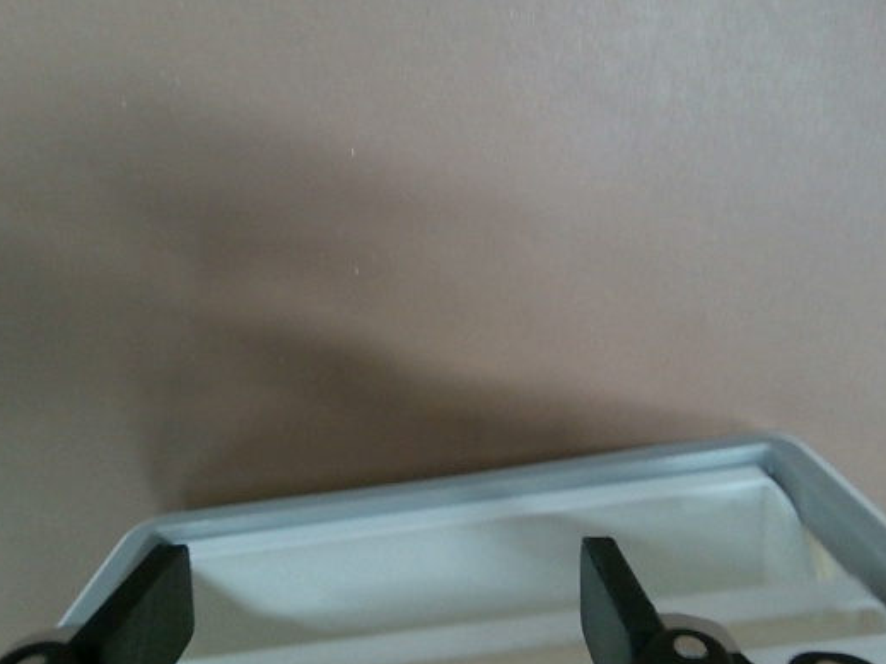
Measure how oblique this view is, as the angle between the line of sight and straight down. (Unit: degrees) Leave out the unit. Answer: 21
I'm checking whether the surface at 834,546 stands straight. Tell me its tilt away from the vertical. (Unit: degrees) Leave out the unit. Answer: 0
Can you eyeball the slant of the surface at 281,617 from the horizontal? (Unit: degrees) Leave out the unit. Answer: 5
